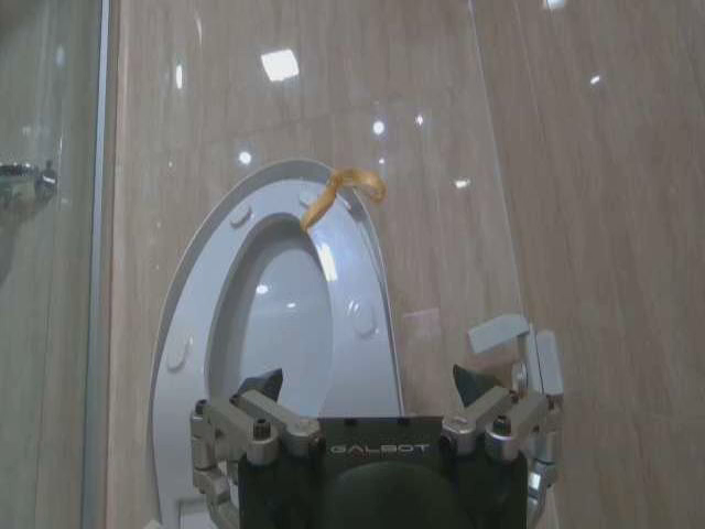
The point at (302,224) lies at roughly six hundred thirteen millimetres from the camera.
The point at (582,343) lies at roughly five hundred sixty-eight millimetres from the camera.
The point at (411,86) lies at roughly nine hundred sixty-nine millimetres from the camera.
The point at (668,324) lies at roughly three hundred eighty-one millimetres from the camera.
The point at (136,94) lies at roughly one thousand seventy-eight millimetres from the camera.
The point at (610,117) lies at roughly four hundred forty-two millimetres from the camera.
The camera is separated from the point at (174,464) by five hundred fifteen millimetres.
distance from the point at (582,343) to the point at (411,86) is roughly six hundred forty-nine millimetres
